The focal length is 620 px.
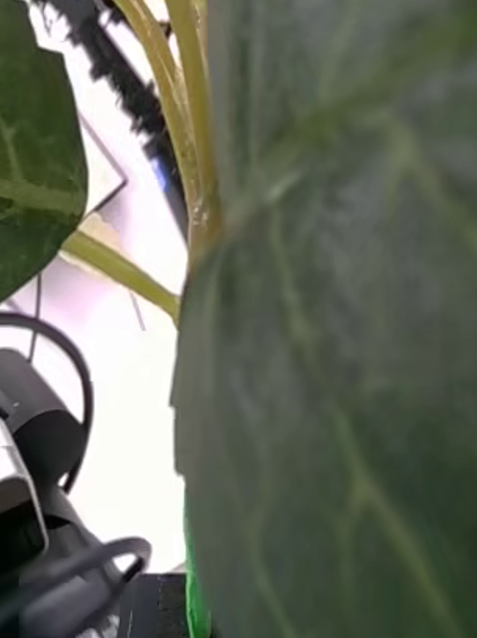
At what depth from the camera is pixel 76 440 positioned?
0.962 ft

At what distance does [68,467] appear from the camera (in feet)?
0.962

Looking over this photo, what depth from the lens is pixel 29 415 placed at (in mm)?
280

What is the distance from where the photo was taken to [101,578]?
0.192 m

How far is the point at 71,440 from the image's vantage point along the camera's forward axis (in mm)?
291
